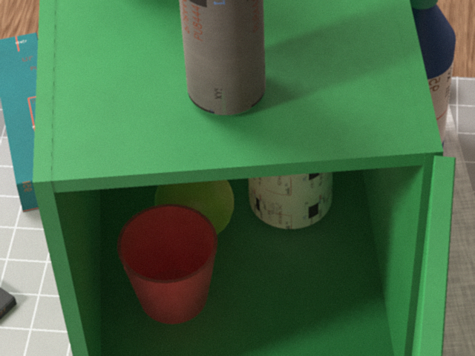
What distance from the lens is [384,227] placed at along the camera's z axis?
1133 mm

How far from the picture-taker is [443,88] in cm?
120.9

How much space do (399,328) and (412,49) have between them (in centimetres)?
24.7

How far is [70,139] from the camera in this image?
90.6 cm

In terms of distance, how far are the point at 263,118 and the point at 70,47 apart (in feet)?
0.502

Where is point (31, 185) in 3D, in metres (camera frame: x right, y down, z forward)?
(-0.186, 0.006, 1.237)

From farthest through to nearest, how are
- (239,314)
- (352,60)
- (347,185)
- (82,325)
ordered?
(347,185), (239,314), (82,325), (352,60)

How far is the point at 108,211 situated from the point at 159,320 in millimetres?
134

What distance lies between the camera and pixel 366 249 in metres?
1.203

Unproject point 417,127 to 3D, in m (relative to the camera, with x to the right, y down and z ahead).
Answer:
(0.119, -0.034, 0.902)

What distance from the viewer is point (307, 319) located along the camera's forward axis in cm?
115.7

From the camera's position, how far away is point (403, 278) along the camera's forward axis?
1.038m

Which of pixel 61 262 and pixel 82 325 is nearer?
pixel 61 262

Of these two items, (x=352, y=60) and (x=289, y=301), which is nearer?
(x=352, y=60)

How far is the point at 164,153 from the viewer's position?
0.894m

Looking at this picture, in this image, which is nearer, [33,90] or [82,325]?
[82,325]

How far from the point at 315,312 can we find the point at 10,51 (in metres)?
0.416

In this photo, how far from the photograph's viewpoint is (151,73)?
94.3cm

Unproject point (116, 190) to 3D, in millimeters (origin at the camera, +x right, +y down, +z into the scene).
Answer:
(-111, 12, 1257)

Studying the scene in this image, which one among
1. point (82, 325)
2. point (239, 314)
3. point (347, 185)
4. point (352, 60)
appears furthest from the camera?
point (347, 185)

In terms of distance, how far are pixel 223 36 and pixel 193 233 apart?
1.094 feet

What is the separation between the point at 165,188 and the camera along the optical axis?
1.183 m

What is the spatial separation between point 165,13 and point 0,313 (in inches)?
13.54
